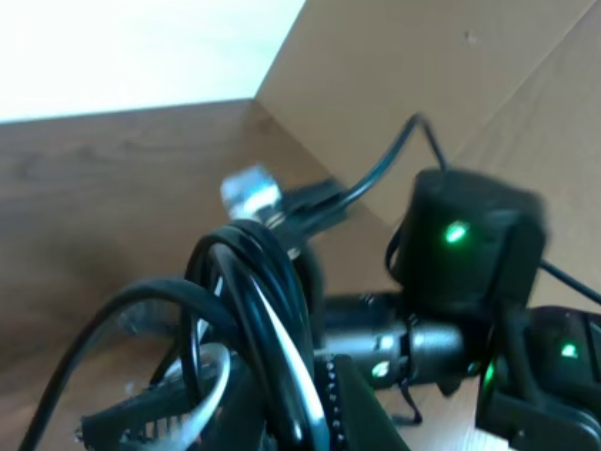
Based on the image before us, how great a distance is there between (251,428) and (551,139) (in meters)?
0.794

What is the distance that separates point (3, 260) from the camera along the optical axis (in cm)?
45.9

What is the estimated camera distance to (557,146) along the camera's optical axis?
0.726m

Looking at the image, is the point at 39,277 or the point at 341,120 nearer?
the point at 39,277

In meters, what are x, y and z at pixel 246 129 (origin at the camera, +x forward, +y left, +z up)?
(0.904, 0.106, 0.188)

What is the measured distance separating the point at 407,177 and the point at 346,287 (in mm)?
276

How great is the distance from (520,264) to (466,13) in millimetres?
646

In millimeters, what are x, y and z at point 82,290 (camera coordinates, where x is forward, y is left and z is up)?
(483, 227, -67)

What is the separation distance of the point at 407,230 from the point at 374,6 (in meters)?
0.695

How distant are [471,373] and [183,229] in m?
0.453

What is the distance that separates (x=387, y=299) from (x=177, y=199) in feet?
1.520

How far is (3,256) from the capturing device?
0.463 metres

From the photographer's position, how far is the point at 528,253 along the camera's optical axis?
220 mm

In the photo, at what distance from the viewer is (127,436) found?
0.626ft

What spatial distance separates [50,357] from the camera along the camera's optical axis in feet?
1.387

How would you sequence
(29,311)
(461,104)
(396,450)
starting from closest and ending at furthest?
(396,450) < (29,311) < (461,104)

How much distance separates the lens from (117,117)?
28.09 inches

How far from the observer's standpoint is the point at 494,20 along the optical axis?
2.352ft

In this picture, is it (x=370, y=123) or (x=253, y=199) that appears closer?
(x=253, y=199)

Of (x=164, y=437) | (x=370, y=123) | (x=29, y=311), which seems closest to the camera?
(x=164, y=437)

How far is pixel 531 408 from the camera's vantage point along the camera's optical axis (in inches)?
8.65

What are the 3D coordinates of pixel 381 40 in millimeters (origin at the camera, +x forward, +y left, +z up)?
(822, -145, 331)

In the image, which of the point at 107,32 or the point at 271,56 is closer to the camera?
the point at 107,32
